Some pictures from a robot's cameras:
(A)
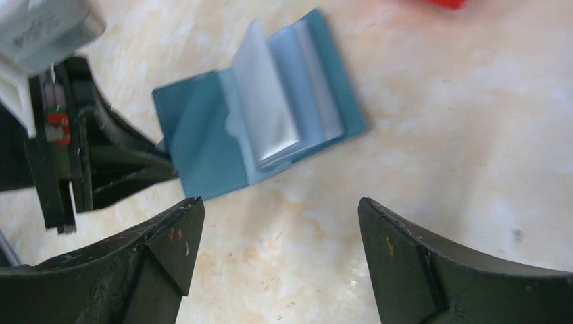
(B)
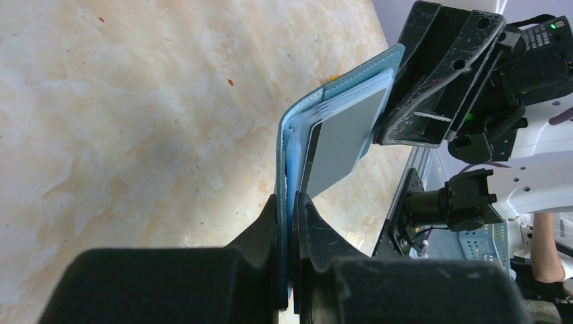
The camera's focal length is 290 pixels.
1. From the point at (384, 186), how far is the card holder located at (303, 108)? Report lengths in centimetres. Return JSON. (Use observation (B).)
{"answer_cm": 41.0}
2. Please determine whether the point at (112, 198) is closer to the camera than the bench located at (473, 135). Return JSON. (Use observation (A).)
{"answer": false}
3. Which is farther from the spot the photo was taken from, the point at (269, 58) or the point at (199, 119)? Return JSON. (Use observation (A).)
{"answer": "point at (199, 119)"}
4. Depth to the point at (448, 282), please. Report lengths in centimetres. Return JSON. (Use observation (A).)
{"answer_cm": 6.8}
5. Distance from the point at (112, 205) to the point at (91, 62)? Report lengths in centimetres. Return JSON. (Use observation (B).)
{"answer_cm": 9.4}
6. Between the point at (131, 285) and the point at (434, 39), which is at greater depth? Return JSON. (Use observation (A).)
{"answer": "point at (434, 39)"}
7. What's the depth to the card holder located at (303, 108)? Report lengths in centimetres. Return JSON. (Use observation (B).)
{"answer_cm": 13.5}
